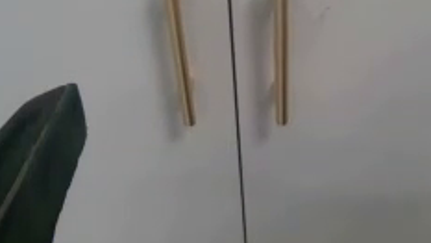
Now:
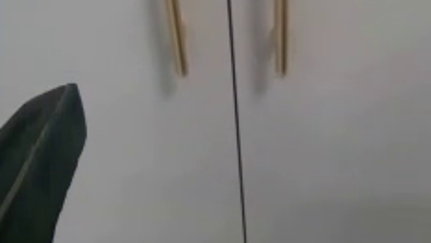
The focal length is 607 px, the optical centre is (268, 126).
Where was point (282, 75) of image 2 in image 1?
[282, 123]
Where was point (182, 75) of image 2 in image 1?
[189, 124]
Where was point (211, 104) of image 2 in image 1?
[216, 148]
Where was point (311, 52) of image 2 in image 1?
[310, 103]
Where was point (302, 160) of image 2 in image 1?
[301, 197]
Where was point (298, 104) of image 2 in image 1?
[297, 148]
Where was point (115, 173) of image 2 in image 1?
[125, 208]
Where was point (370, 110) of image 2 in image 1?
[365, 152]
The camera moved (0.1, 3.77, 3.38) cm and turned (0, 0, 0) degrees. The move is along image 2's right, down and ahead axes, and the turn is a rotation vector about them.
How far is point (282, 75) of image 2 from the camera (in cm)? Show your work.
Same point in image 1: (282, 123)
Lens distortion: small
Corrected for the turn = (282, 123) rotated by (0, 0, 0) degrees = (282, 123)
Shift in y = 123 - 75 = 48 px
Pixels from centre = 123 - 126 = -3 px
Depth = (focal length * move down - pixels from centre * move ahead) / shift = (607 * 3.77 - (-3) * 3.38) / 48 = (2288.39 - (-10.14)) / 48 = 2298.53 / 48 = 47.9 cm
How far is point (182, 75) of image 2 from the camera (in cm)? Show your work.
Same point in image 1: (189, 124)
Lens distortion: small
Corrected for the turn = (189, 124) rotated by (0, 0, 0) degrees = (189, 124)
Shift in y = 124 - 75 = 49 px
Pixels from centre = 124 - 126 = -2 px
Depth = (focal length * move down - pixels from centre * move ahead) / shift = (607 * 3.77 - (-2) * 3.38) / 49 = (2288.39 - (-6.76)) / 49 = 2295.15 / 49 = 46.8 cm
